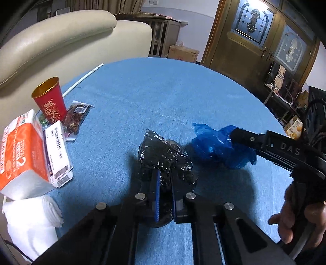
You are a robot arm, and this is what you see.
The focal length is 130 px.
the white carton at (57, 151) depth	141 mm.
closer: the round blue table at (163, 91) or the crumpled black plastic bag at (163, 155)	The crumpled black plastic bag.
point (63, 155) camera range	139 mm.
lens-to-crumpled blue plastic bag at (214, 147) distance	159 mm.
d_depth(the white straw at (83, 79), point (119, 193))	148 mm.
